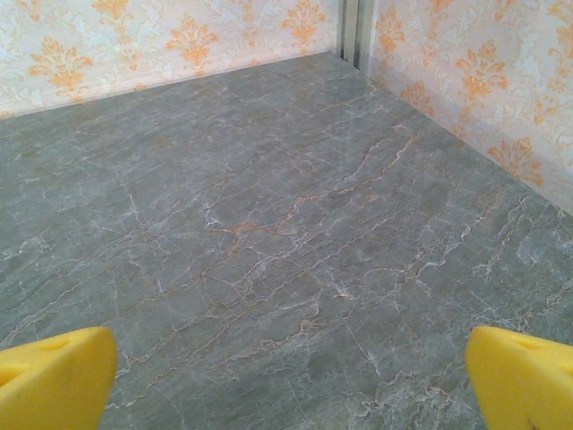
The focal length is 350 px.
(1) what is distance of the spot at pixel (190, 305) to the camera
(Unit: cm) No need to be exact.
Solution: Looks like 20 cm.
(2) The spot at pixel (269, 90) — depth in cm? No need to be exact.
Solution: I'd estimate 39 cm.
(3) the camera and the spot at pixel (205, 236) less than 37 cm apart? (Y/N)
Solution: Y
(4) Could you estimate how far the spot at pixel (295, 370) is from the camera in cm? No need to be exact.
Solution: It's roughly 17 cm from the lens.
